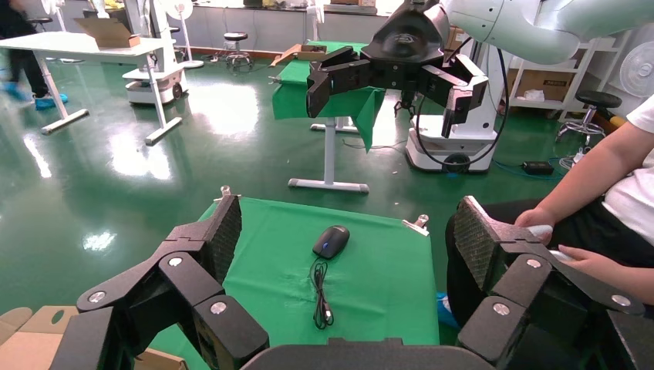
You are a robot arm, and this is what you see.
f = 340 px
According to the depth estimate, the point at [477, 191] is 2.77 m from the camera.
